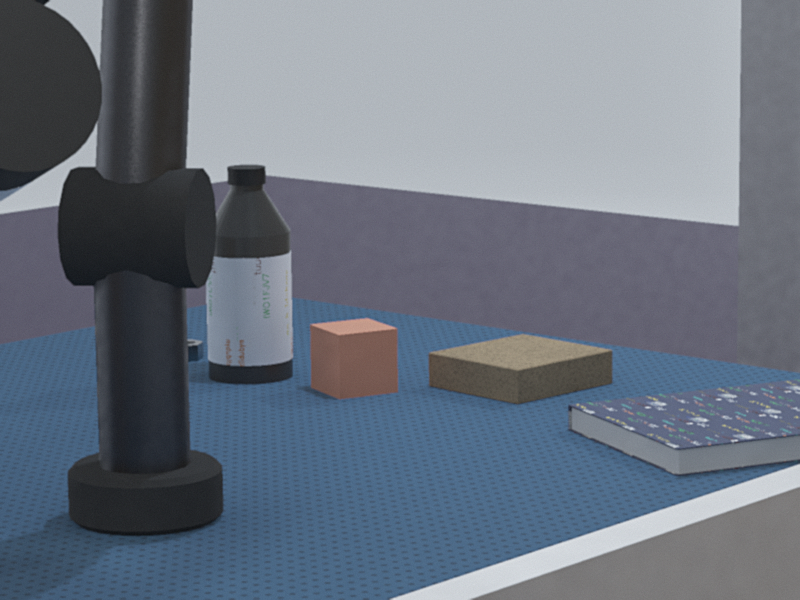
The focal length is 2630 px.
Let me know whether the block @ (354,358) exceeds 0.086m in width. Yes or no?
No

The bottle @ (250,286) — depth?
2.03m

